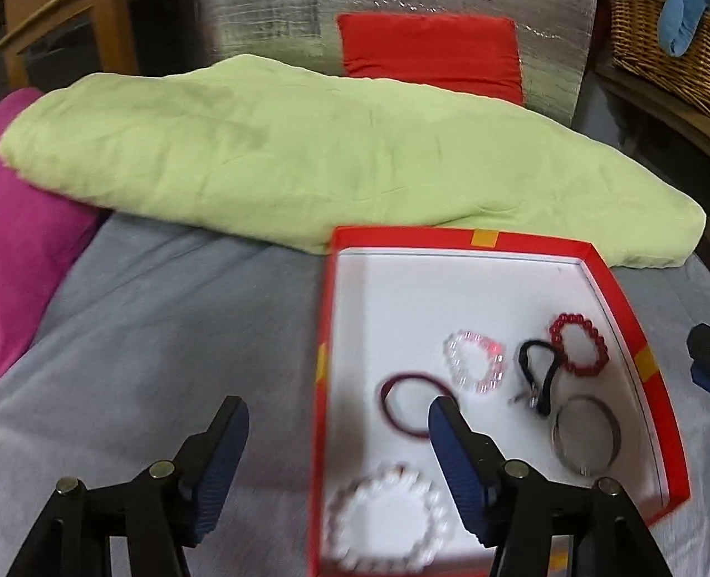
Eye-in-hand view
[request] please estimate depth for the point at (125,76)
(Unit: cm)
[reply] It's 30.2 cm away.
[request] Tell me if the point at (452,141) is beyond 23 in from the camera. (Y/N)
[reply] N
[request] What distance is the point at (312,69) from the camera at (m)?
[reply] About 0.720 m from the camera.
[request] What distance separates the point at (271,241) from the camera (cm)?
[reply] Depth: 30.6 cm.
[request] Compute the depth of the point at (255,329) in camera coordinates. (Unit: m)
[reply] Somewhere near 0.253 m.
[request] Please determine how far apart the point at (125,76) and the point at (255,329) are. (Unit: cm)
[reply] Roughly 38.1 cm.
